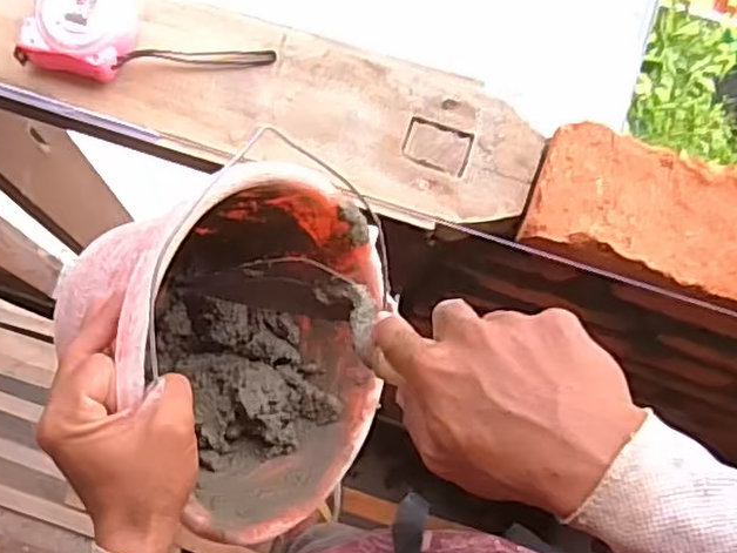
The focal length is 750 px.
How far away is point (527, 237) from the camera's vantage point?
63.2 cm

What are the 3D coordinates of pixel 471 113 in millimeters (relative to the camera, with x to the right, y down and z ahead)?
(77, -130, 655)

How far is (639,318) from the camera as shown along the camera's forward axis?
78.7cm

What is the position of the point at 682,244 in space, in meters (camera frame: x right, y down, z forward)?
(0.231, -0.020, 0.623)

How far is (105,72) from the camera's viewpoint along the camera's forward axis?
0.621 m

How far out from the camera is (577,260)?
0.626 metres

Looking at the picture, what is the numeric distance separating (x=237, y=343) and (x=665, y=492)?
0.351 m

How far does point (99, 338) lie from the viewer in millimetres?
394

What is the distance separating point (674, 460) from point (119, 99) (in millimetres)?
517

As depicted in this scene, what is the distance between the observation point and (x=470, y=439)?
35.1 centimetres

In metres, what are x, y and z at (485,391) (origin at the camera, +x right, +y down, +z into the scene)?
(0.051, 0.054, 0.351)

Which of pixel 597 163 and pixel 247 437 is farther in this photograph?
pixel 597 163

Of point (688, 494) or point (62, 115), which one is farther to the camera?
point (62, 115)

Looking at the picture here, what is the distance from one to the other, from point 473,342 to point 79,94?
0.449 m

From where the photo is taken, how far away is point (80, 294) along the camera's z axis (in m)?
0.478

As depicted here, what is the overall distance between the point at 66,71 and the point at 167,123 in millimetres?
98

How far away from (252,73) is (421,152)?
15.8 cm

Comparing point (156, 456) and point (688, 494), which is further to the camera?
point (156, 456)

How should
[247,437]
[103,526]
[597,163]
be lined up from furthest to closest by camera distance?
1. [597,163]
2. [247,437]
3. [103,526]

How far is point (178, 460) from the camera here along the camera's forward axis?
1.210 ft

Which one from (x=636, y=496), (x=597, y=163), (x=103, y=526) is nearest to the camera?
(x=636, y=496)

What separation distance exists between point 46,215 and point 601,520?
3.209 ft

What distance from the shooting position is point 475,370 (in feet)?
1.173
